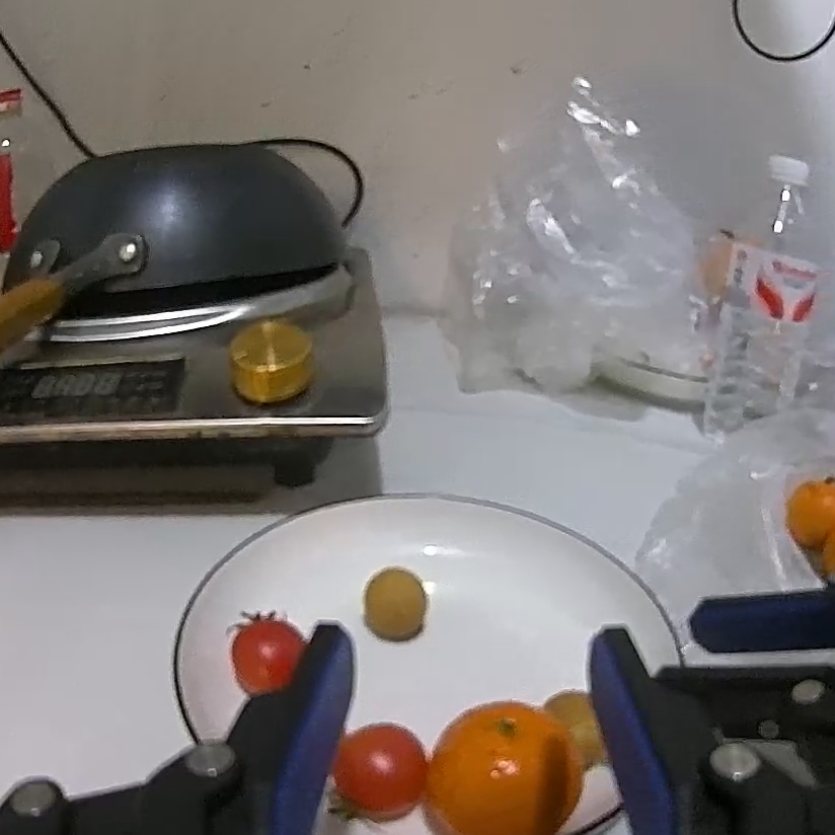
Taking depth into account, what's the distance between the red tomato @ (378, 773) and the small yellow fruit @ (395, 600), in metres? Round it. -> 0.08 m
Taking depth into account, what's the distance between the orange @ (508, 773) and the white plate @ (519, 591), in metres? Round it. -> 0.12 m
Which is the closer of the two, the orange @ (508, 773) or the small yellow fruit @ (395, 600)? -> the orange
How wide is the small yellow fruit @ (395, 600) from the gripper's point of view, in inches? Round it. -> 1 in
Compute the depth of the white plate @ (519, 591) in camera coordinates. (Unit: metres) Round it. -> 0.26 m
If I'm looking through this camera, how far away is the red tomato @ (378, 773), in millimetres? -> 159 mm
